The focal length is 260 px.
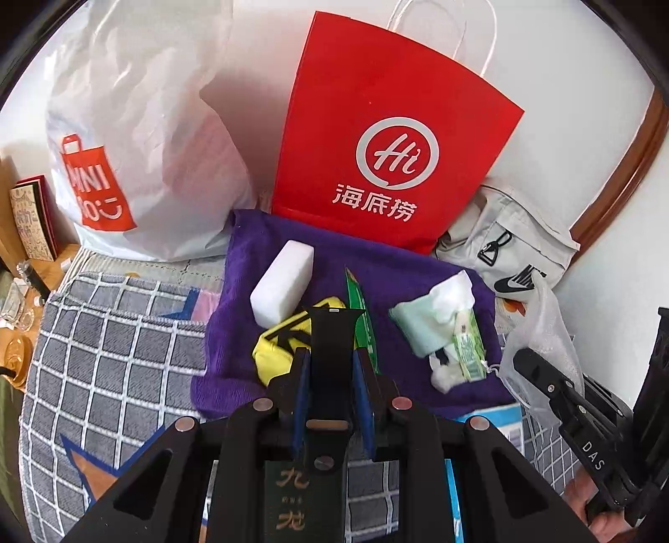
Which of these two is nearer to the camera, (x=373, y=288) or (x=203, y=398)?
(x=203, y=398)

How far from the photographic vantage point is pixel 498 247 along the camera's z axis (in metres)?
0.331

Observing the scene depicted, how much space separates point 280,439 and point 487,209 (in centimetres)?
37.1

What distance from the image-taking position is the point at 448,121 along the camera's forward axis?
7.44 inches

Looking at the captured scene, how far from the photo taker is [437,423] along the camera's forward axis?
6.8cm

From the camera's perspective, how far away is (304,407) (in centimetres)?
9.2

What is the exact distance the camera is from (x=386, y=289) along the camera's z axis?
1.063 ft

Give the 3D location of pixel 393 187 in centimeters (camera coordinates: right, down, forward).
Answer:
(6.9, -11.3, 26.0)

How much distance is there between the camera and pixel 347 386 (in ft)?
0.389

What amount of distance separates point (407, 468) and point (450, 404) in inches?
10.08

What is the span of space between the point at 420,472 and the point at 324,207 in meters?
0.278

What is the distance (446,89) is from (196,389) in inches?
12.85

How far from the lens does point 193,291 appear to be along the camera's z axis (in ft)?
0.826

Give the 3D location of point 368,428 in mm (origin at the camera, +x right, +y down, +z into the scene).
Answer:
(13, 46, 76)

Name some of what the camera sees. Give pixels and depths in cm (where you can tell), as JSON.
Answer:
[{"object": "red paper bag", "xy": [389, 125], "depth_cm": 20.0}, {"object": "wooden side table", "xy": [47, 267]}, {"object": "pale green cloth", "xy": [422, 330], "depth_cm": 27.8}, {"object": "white plastic shopping bag", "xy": [138, 138], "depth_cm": 11.4}, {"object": "green packet", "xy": [364, 330], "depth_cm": 24.6}, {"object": "yellow pouch", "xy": [278, 354], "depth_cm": 19.5}]

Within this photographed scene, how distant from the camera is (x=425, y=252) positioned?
0.348 meters

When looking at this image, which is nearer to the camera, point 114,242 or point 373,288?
point 114,242

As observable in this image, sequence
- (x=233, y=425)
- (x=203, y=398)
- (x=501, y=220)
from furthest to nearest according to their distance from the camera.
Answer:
(x=501, y=220) → (x=203, y=398) → (x=233, y=425)
